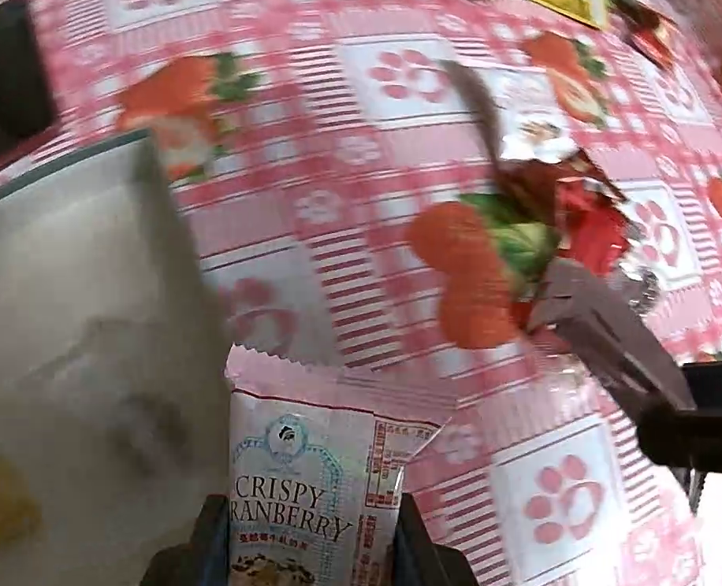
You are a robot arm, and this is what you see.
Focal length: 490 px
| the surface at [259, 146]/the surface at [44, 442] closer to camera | surface at [44, 442] |
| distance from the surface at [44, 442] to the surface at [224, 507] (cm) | 12.4 |
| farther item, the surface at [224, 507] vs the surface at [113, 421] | surface at [113, 421] |
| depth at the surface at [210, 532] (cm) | 8.8 |
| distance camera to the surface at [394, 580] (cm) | 9.2 |
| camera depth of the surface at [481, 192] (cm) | 24.5 |
